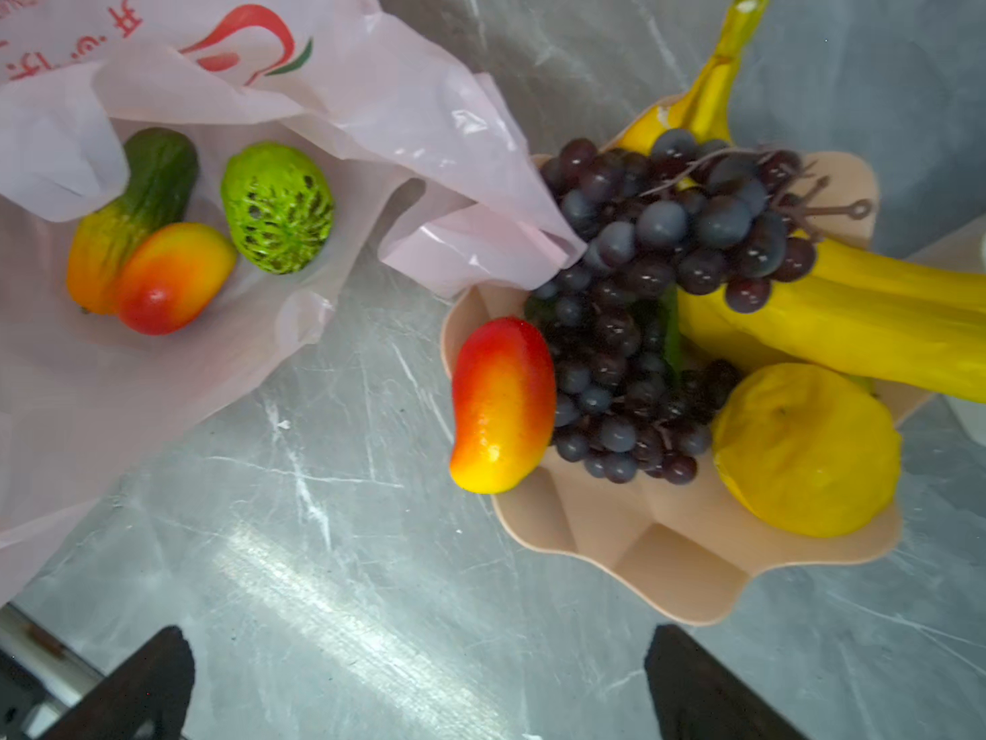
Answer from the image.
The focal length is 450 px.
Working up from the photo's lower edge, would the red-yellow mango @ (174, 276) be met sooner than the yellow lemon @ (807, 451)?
no
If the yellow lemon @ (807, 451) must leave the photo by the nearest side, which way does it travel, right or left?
right
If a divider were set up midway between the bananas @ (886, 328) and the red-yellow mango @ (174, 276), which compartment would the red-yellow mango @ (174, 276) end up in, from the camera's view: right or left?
left
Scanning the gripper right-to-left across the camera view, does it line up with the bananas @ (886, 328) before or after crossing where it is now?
before
